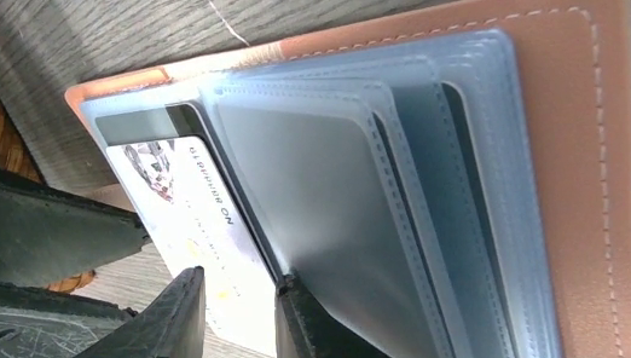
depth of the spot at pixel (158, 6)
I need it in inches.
4.9 in

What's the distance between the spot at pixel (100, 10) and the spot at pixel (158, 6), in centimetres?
2.6 cm

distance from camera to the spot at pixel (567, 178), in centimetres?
8.6 cm

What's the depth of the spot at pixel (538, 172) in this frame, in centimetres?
8.8 cm

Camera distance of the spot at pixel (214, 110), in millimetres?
125 mm

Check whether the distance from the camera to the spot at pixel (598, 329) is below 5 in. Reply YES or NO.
YES

